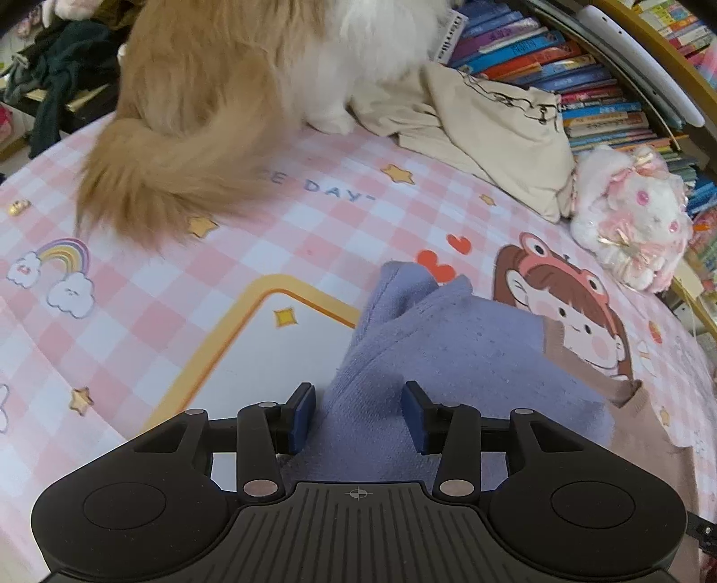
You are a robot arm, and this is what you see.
Question: Where in the image do you see the pink checked bed sheet, and how far from the camera (in centimetres)?
Answer: <134, 314>, 16.6 cm

Question: Range to the crumpled beige garment seen at <492, 134>?
Answer: 36.5 cm

Question: Give the pixel coordinates of the pink plush rabbit.
Answer: <636, 224>

Question: What's the camera depth reading for the spot at <411, 94>?
Answer: 36.8 cm

Question: Distance of the spot at <389, 85> from the lens?
Answer: 36.7 cm

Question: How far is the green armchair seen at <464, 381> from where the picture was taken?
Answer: Not in the image

Question: Where in the image can you see any stacked books?
Answer: <537, 53>

